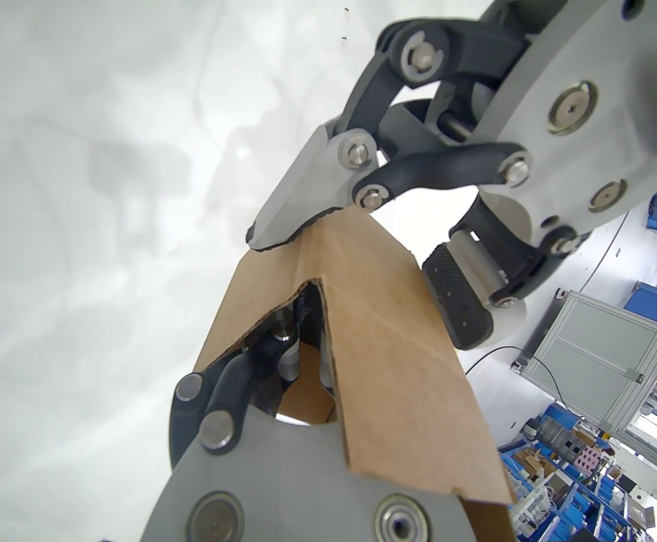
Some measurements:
How much further from the lens than point 177,356 is point 524,442? In cm, please. Tell me briefly.
Just about 369.7cm.

depth of point 503,424
In cm, please. Tell me briefly.
Roughly 320.9cm from the viewpoint.

Can you tell how far the carton at 390,370 is from the camera? In cm, please. Tell me briefly.
Around 6.4cm.

Camera-to-point 329,242 range? In cm, please. Tell me briefly.
Somewhere near 8.2cm.

Point 181,262 and point 311,197: which one is nearer to the camera? Tell me briefly.
Point 311,197.

Find out if point 364,182 is farther than 4cm from the camera
(yes/no)
Yes

